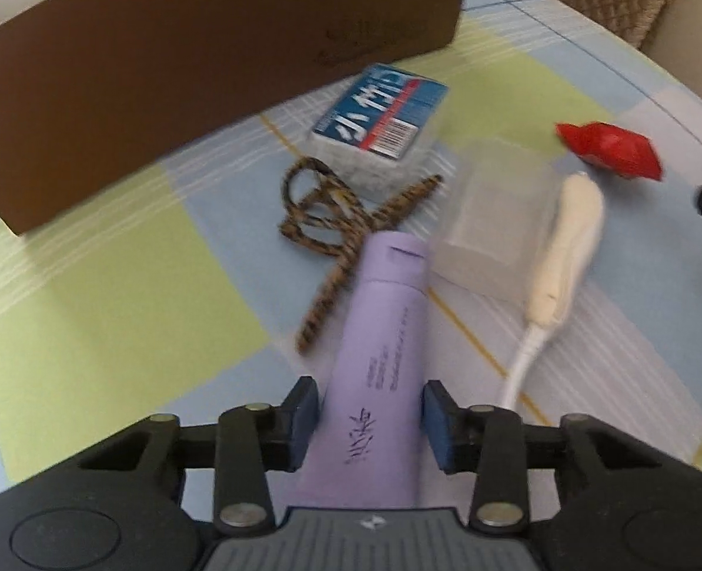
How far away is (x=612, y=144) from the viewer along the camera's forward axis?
21.8cm

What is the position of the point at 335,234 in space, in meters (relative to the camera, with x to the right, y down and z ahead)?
(-0.008, -0.025, 0.214)

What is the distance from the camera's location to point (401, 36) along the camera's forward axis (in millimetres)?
269

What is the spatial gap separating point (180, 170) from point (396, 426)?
0.19 meters

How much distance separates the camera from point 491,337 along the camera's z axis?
194 mm

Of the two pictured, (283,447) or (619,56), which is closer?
(283,447)

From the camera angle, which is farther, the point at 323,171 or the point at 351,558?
the point at 323,171

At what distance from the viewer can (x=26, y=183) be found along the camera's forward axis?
18.1cm

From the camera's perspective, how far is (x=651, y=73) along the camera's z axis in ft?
1.06

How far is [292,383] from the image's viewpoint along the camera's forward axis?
0.18 m

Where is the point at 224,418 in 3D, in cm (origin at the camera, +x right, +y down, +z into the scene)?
(-2.9, 3.0, 9.6)

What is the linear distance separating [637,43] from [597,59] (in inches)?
20.58

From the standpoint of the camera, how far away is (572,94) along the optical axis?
0.29 meters

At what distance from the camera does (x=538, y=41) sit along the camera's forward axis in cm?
32.9

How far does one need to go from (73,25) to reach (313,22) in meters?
0.13

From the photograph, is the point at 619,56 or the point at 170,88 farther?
the point at 619,56

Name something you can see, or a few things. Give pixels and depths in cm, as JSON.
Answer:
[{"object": "purple tube", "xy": [375, 354], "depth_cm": 14.7}]
